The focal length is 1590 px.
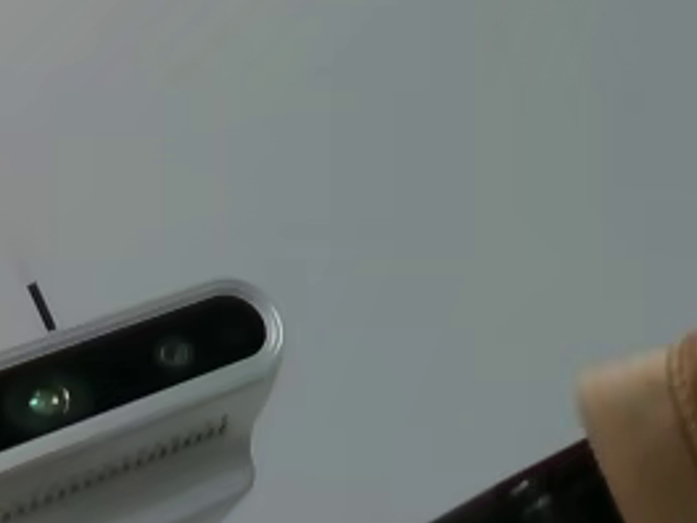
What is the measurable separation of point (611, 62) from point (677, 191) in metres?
0.072

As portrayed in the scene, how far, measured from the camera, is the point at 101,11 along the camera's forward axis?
29.25 inches

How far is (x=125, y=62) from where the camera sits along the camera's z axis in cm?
74.5

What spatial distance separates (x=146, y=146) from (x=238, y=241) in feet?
0.199

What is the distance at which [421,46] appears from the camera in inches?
30.04

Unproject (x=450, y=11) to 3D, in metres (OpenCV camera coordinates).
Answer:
(0.049, -0.120, 0.764)

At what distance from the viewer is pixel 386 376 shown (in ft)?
2.514

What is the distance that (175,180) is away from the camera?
75.0 centimetres

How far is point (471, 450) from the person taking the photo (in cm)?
77.3

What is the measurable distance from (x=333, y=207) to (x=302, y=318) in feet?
0.179

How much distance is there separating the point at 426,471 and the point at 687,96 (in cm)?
22.5

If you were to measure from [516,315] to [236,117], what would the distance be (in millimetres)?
165

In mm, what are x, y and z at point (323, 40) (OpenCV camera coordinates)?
(-12, -104, 757)

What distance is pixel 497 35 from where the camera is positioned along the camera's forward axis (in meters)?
0.768

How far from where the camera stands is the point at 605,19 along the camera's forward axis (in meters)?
0.775

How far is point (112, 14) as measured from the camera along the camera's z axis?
74.4cm

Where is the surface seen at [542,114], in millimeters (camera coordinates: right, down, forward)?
(94, -72, 772)

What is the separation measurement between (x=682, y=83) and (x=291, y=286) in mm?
218
